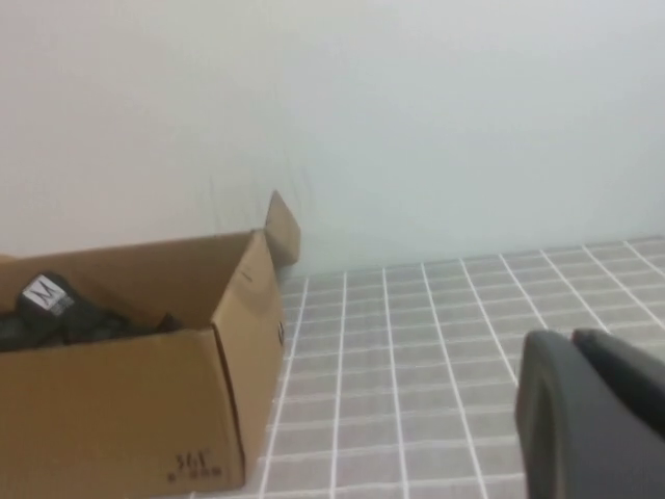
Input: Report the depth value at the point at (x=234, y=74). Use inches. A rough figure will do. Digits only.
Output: 28
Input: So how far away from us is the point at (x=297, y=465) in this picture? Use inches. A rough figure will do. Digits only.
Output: 18
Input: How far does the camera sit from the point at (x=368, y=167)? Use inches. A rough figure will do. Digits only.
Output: 30
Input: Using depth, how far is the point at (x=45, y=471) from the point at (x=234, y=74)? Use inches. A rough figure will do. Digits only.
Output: 18
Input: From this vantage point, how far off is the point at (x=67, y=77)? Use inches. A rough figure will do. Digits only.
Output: 29
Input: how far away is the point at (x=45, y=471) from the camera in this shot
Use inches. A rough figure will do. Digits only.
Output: 17
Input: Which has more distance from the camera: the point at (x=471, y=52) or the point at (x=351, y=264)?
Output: point at (x=351, y=264)
